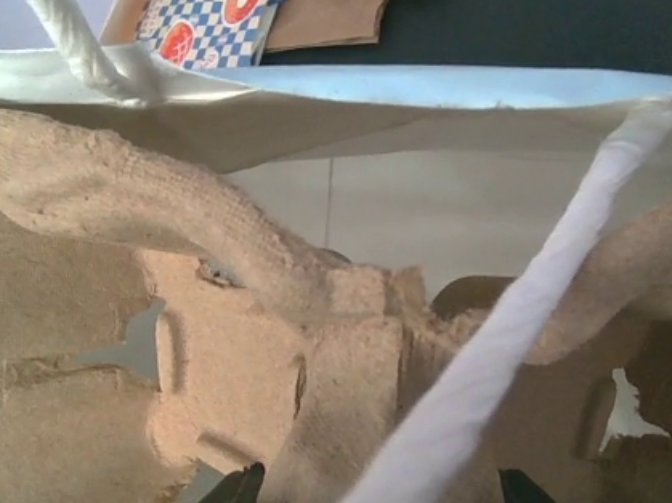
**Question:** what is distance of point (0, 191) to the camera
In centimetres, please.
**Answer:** 10.7 cm

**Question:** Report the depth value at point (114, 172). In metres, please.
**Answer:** 0.097 m

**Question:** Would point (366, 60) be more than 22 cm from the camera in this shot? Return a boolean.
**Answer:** True

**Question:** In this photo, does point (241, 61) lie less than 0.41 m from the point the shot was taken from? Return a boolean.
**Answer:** False

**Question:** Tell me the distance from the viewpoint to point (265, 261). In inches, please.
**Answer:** 3.3 in

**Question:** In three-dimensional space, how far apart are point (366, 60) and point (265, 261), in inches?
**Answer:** 17.4 in

